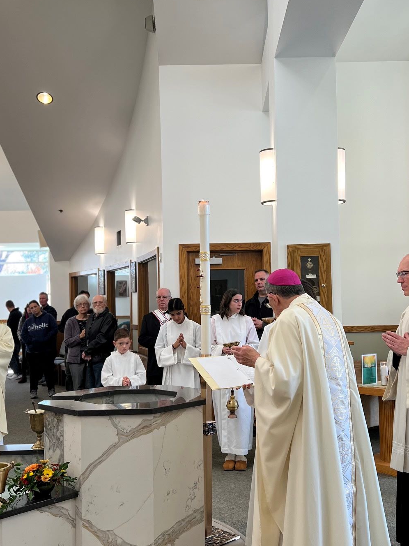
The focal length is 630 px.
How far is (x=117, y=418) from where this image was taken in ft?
10.3

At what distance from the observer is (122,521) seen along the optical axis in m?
3.13

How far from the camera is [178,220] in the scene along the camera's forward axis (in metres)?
6.88

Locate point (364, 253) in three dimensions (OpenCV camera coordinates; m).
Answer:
(1.82, -0.22, 7.11)

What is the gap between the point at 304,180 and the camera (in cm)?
504

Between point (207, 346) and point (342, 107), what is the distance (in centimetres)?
465

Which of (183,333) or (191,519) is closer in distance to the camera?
(191,519)

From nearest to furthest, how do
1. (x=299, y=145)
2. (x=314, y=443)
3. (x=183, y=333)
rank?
(x=314, y=443)
(x=299, y=145)
(x=183, y=333)

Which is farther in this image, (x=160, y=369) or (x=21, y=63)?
(x=21, y=63)

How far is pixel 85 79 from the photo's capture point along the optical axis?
8.48 m

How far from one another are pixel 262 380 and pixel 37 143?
7809mm

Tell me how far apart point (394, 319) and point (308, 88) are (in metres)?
3.12

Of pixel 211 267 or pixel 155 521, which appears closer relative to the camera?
pixel 155 521

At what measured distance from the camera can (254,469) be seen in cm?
302

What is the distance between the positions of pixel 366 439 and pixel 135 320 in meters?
6.53

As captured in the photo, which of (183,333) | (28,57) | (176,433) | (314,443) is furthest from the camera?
(28,57)

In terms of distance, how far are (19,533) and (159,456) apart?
0.73 m

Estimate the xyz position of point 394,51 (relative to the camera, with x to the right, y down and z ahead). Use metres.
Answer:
(2.14, -2.48, 7.02)

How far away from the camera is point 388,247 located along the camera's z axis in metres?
7.12

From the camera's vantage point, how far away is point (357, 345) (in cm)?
712

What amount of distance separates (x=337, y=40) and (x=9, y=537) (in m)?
4.02

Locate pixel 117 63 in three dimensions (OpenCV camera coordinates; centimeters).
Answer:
(-113, -272, 825)

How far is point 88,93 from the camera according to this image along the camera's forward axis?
28.7 feet
